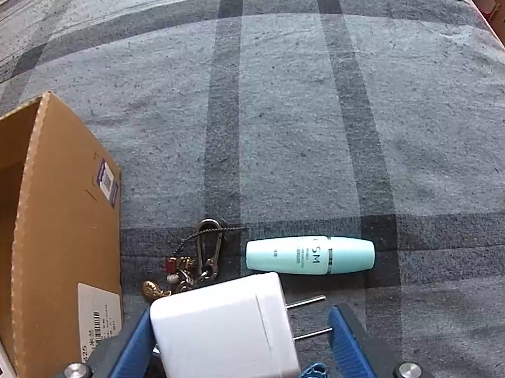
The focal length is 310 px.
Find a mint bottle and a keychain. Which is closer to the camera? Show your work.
Mint bottle: at (310, 255), depth ≈ 20.0 cm
Keychain: at (199, 261), depth ≈ 22.9 cm
Compare the depths: 20.0 < 22.9
Closer: mint bottle
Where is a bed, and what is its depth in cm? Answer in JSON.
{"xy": [486, 205], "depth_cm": 20.6}
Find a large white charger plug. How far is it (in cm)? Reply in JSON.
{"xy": [224, 340], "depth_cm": 10.3}
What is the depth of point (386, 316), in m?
0.199
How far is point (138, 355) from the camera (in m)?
0.091
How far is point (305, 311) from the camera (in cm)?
20.9
